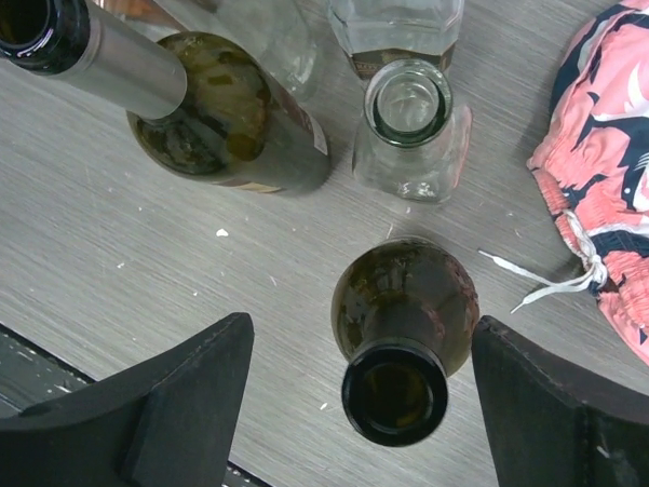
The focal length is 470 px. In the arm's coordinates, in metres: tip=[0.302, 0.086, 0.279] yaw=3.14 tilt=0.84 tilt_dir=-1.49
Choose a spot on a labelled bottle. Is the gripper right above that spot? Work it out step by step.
Labelled bottle: pixel (403, 299)
Spot straight below the gripper: (368, 306)
Gap right in the picture ≈ 0.013 m
Gap up in the picture ≈ 0.002 m
Picture right, in the arm's axes = (cos(yaw), sin(yaw)) = (cos(3.14), sin(3.14)) = (-1.000, 0.002)
Picture up, in the arm's axes = (-sin(yaw), cos(yaw)) = (-0.002, -1.000)
Move = gap right · picture right + gap up · picture up = 0.013 · (-1.000, 0.002) + 0.002 · (-0.002, -1.000) = (-0.013, -0.002) m
Target = tip + move = (0.302, 0.086) + (-0.013, -0.002) = (0.289, 0.084) m
Distance to move = √((-0.013)² + (-0.002)²) = 0.013 m
Lined up (within 0.02 m)? 0.013 < 0.02, so yes
